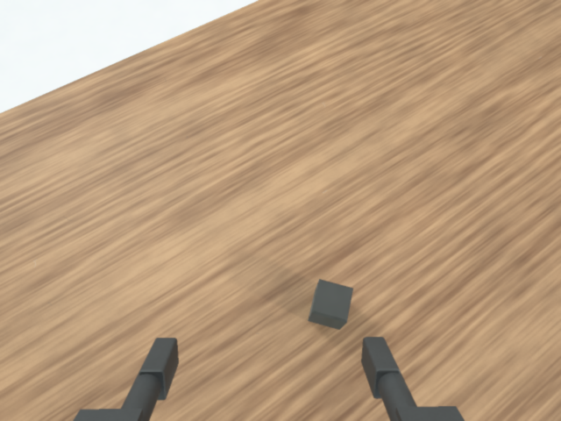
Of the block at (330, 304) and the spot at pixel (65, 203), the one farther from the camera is the spot at pixel (65, 203).
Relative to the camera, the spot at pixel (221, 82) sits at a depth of 37.5 centimetres.
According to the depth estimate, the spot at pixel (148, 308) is 27.9 centimetres from the camera.
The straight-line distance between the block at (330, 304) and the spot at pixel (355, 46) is 28.2 centimetres.
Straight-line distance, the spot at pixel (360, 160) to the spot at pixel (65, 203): 25.4 centimetres.
